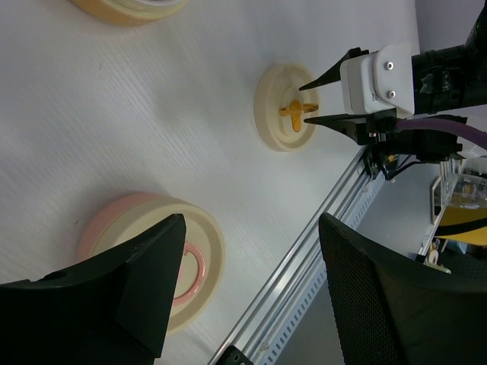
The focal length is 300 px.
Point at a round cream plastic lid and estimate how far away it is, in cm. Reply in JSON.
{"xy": [278, 89], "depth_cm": 37.6}
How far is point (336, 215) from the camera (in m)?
0.55
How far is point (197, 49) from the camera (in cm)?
30.3
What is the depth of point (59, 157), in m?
0.23
